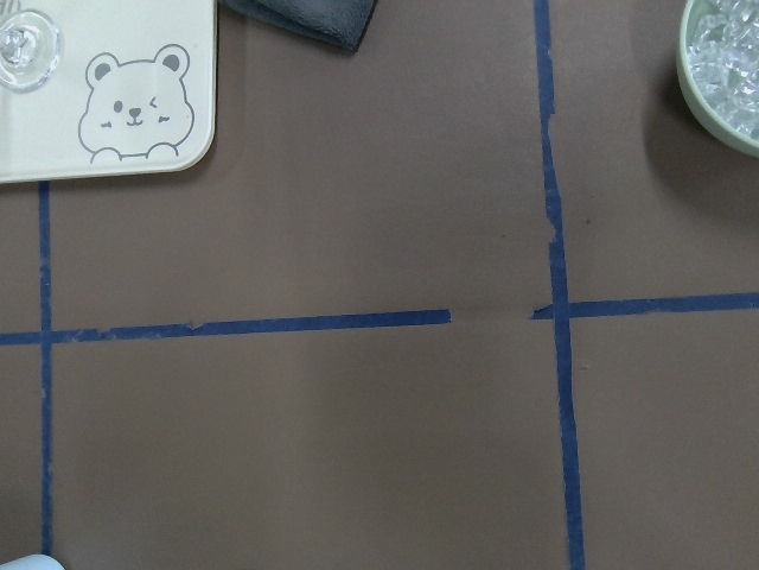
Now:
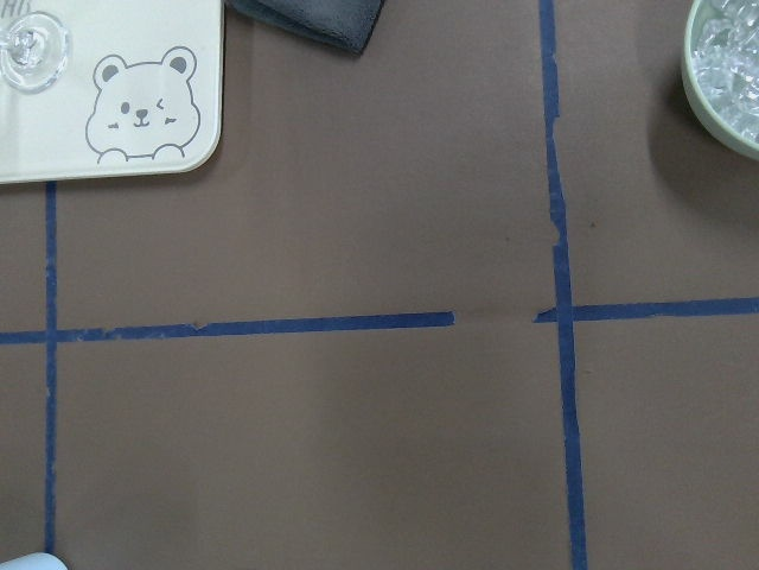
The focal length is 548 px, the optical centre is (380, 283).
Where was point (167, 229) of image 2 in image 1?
[162, 229]
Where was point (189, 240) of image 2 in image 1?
[183, 239]
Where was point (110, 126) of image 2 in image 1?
[103, 125]
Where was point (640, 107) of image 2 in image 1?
[636, 103]
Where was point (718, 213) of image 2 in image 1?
[713, 208]
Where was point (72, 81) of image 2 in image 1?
[64, 80]
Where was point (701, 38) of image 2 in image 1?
[696, 34]
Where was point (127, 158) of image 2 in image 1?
[120, 157]
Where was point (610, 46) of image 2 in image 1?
[605, 42]
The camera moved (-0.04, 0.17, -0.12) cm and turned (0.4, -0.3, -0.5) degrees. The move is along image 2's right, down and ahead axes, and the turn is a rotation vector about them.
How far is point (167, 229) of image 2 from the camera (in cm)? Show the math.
Match in image 1: (162, 229)
Lens distortion: small
With the camera's turn undone = (162, 229) rotated by (-0.4, 0.3, 0.5) degrees = (166, 231)
Parallax in y = 231 − 229 = 2 px, too small to triangulate
Estimated depth ≈ 42.9 cm
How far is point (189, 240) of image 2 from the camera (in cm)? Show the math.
Match in image 1: (183, 239)
Lens distortion: small
With the camera's turn undone = (183, 239) rotated by (-0.4, 0.3, 0.5) degrees = (187, 241)
Parallax in x = 187 − 189 = -2 px, too small to triangulate
Estimated depth ≈ 42.4 cm
